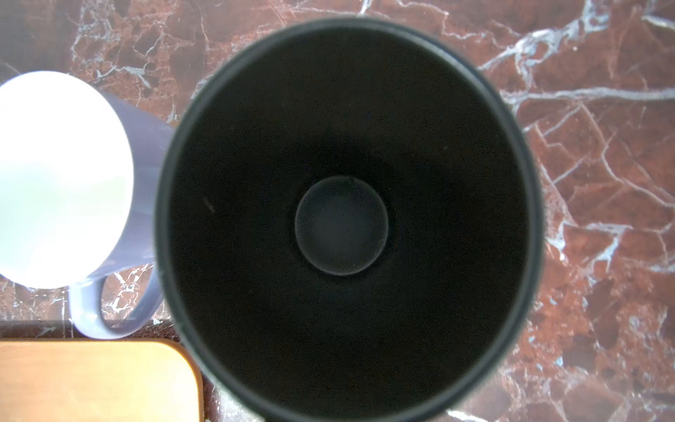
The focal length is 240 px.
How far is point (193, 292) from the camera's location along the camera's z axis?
0.06 m

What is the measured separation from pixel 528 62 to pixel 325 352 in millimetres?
228

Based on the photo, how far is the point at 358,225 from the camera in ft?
0.49

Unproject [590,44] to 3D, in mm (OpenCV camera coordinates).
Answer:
(187, -112, 169)

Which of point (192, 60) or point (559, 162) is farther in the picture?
point (192, 60)

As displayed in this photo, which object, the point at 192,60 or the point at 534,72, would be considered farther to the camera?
the point at 192,60

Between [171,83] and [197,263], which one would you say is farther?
[171,83]

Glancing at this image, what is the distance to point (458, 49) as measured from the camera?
178 mm

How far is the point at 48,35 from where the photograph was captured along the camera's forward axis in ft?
0.69

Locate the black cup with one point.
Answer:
[343,219]

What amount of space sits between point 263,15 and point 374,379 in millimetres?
238

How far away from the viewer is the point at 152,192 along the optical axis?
108 millimetres

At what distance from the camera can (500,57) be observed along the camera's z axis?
6.89 inches

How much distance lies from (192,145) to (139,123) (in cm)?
7.6

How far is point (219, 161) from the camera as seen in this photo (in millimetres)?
72

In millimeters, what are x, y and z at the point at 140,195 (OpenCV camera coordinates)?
(-81, -7, 103)

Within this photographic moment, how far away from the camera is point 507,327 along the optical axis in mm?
52

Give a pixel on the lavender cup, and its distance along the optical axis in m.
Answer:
(62, 175), 0.101 m

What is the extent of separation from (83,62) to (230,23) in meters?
0.14
